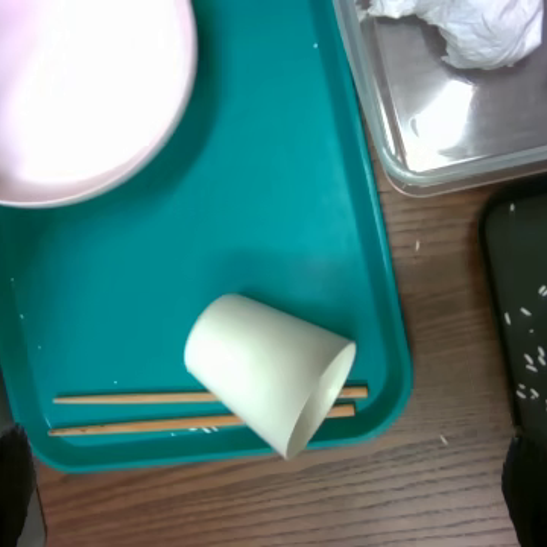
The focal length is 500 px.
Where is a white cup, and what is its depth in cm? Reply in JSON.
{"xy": [268, 362], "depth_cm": 26.6}
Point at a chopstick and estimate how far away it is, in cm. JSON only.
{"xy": [342, 411], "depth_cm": 32.2}
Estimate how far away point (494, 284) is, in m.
0.294
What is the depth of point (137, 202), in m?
0.355
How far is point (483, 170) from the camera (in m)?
0.286
